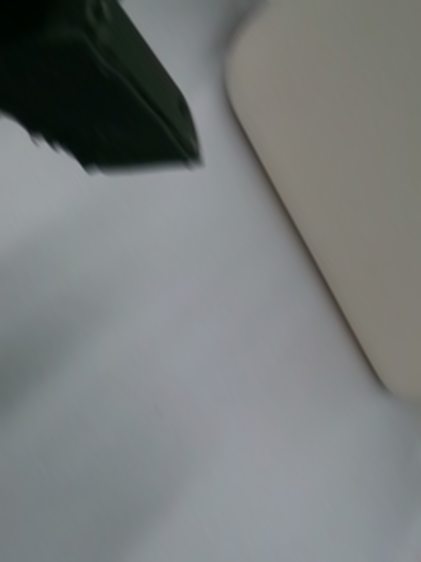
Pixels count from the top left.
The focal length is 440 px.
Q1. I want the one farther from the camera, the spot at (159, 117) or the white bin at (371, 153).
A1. The white bin at (371, 153).

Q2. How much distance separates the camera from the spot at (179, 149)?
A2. 0.087 m.

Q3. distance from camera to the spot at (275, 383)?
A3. 0.233 m.

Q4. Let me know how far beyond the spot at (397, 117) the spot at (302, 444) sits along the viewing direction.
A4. 0.056 m.

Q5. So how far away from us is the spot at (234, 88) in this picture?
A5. 0.230 m.

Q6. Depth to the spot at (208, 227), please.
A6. 0.221 m.

